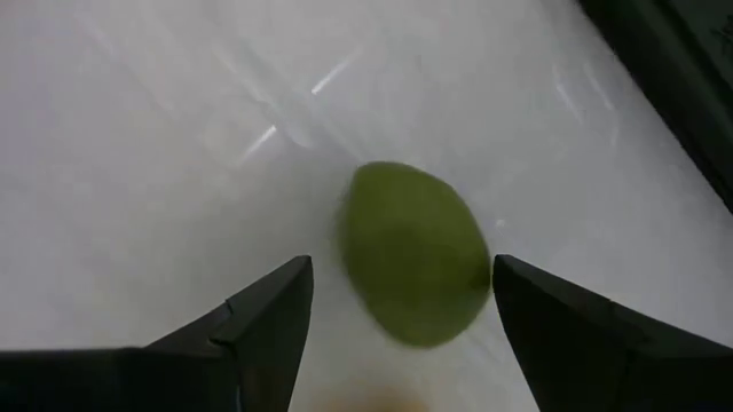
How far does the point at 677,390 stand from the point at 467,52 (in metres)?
0.127

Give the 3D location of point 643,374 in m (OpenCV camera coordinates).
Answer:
(0.042, 0.025, 0.056)

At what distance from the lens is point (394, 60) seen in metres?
0.139

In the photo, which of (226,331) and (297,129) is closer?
(226,331)

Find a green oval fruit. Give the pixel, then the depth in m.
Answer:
(415,252), 0.112 m

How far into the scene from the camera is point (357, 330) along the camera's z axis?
0.471 ft

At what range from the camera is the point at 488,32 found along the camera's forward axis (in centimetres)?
14.4

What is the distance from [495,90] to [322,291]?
0.103 metres

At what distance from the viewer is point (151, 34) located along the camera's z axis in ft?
0.412

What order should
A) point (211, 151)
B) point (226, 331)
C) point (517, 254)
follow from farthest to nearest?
point (517, 254), point (211, 151), point (226, 331)

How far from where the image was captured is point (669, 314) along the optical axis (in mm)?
166

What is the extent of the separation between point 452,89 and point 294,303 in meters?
0.103

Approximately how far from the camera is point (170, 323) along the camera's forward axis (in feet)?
0.435

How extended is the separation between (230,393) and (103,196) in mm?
106

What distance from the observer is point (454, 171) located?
0.146 m

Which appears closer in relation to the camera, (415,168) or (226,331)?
(226,331)

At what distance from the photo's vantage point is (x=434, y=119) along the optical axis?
0.143 meters

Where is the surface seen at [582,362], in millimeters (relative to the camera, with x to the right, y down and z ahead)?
(39, 28, 68)
